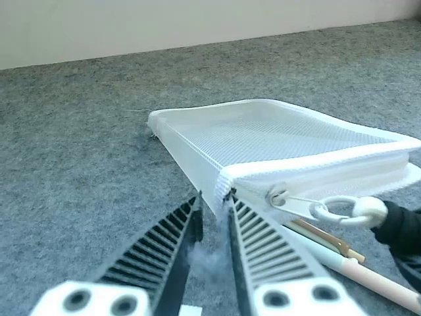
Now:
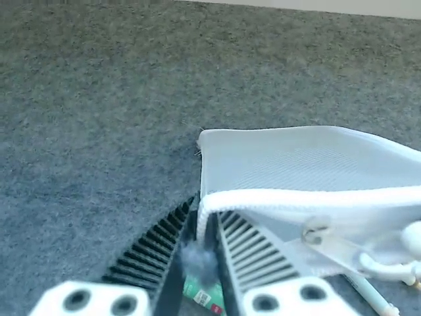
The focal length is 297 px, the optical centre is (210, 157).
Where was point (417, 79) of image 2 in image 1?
[301, 71]
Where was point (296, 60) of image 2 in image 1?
[192, 80]
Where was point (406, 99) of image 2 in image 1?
[297, 86]
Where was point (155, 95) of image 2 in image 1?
[55, 138]
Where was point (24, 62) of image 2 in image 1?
out of view
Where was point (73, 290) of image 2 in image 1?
on the gripper
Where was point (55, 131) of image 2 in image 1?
out of view
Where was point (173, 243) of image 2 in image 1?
on the gripper
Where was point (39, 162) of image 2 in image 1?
out of view
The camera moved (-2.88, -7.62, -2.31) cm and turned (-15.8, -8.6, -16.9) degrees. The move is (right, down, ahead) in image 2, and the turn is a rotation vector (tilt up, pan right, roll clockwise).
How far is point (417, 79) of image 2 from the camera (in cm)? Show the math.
Same point in image 1: (301, 71)
Lens distortion: small
Corrected for the turn = (301, 71) rotated by (15.8, 8.6, 16.9) degrees = (406, 8)
Parallax in y = 8 − 79 = -71 px
Pixels from centre = 8 − 157 = -149 px
Depth = (focal length × move down − pixels from centre × move ahead) / parallax = (297 × (-7.62) − (-149) × (-2.31)) / (-71) = (-2263.14 − 344.19) / (-71) = -2607.33 / (-71) = 36.7 cm
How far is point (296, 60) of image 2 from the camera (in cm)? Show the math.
Same point in image 1: (192, 80)
Lens distortion: small
Corrected for the turn = (192, 80) rotated by (15.8, 8.6, 16.9) degrees = (276, -12)
Parallax in y = -12 − 60 = -72 px
Pixels from centre = -12 − 157 = -169 px
Depth = (focal length × move down − pixels from centre × move ahead) / parallax = (297 × (-7.62) − (-169) × (-2.31)) / (-72) = (-2263.14 − 390.39) / (-72) = -2653.53 / (-72) = 36.9 cm
